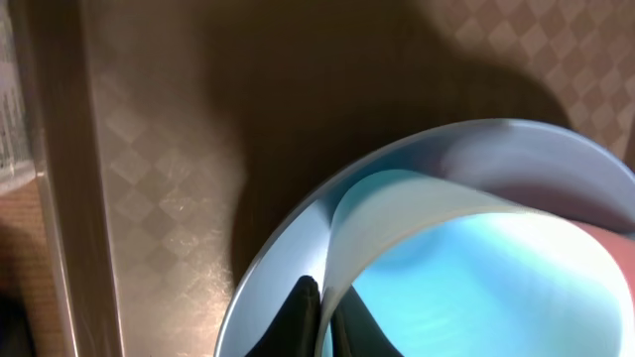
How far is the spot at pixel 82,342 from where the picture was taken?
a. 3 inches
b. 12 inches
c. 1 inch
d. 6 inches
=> d
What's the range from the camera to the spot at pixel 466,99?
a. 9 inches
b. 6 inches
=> b
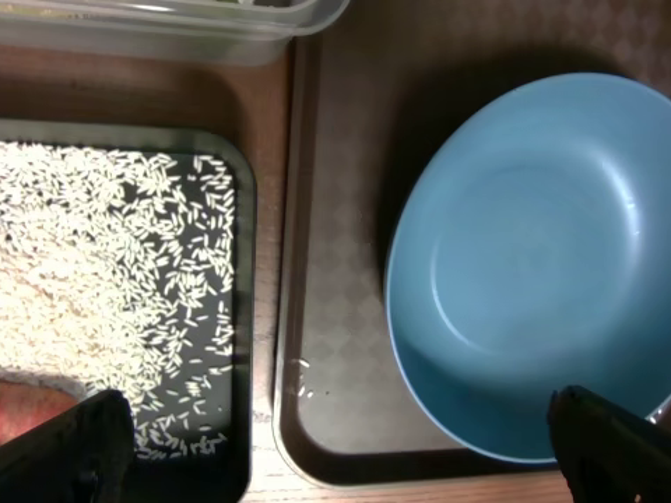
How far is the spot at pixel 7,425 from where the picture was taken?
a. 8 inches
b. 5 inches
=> a
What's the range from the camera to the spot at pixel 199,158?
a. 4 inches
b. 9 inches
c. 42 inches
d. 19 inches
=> b
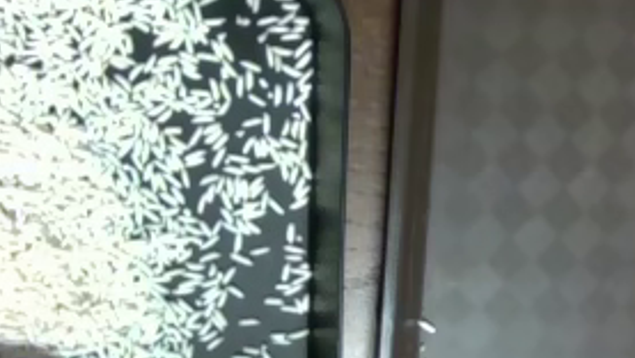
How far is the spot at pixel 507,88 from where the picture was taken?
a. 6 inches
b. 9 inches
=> b
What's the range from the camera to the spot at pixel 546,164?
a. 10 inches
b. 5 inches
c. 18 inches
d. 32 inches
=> a
